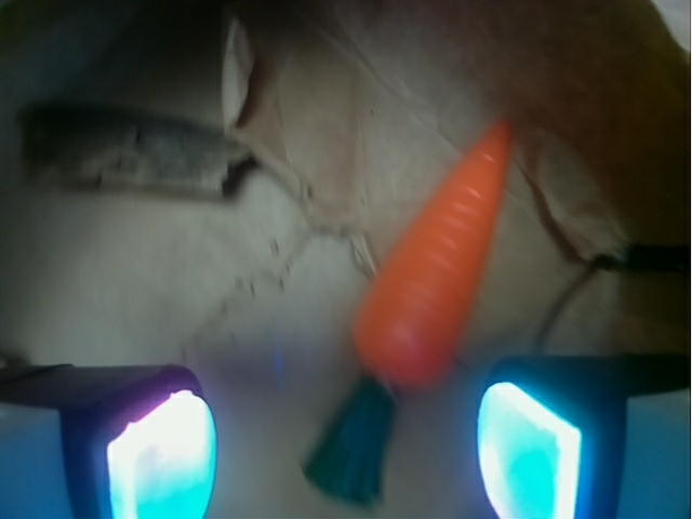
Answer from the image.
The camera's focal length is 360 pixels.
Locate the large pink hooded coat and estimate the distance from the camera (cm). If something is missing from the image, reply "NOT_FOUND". NOT_FOUND
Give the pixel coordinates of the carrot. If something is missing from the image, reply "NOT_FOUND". column 438, row 281
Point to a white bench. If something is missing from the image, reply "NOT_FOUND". NOT_FOUND
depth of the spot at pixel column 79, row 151 9.8 cm
